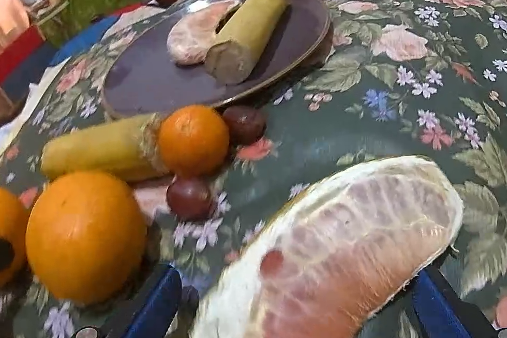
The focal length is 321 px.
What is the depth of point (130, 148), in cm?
15.2
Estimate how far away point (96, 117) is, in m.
0.23
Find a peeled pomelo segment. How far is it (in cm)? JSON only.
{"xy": [334, 257], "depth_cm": 10.1}
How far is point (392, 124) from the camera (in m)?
0.16
